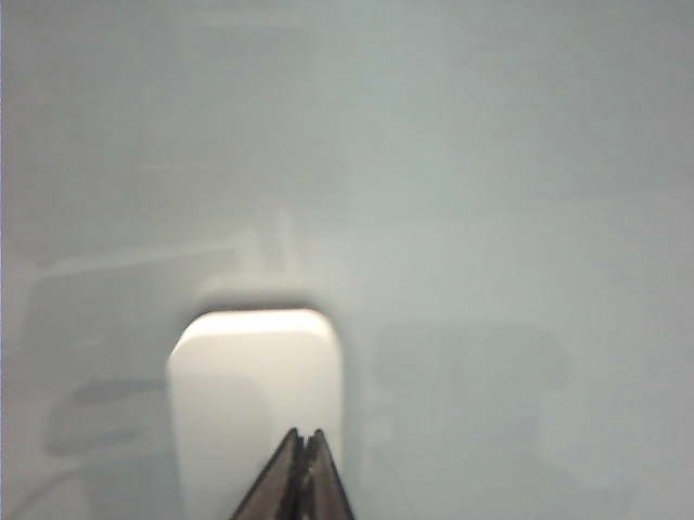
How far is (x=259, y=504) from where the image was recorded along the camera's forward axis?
80mm
